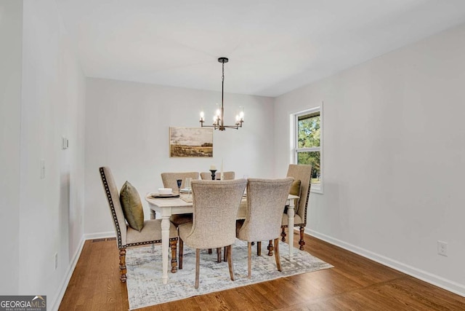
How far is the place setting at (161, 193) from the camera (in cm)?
322.7
